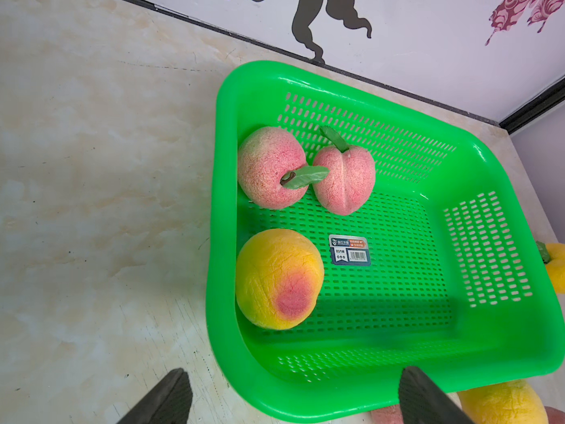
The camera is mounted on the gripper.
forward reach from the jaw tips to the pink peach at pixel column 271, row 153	17.4 centimetres
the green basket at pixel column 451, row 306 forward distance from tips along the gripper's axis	21.6 centimetres
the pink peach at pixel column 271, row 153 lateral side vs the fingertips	left
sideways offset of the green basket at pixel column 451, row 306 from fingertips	right 21.4 centimetres
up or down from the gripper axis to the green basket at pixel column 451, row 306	down
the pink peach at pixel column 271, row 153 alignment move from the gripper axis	left 1.7 centimetres, up 3.9 centimetres
